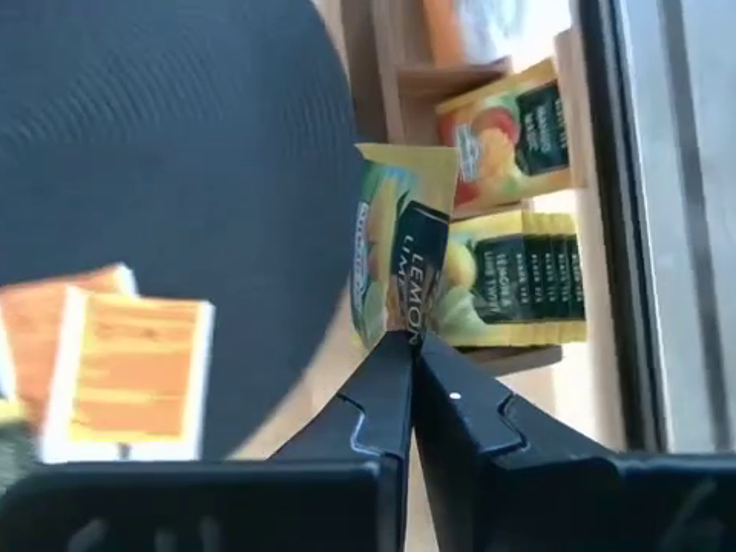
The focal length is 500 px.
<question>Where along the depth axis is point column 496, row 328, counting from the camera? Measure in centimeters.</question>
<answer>24.0</answer>
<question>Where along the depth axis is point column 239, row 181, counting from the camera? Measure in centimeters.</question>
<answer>26.7</answer>
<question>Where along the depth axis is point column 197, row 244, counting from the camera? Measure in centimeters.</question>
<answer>25.9</answer>
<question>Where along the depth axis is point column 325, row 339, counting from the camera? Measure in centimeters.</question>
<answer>28.1</answer>
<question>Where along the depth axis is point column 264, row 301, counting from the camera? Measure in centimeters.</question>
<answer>26.8</answer>
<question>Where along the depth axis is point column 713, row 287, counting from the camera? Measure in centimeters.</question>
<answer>149.2</answer>
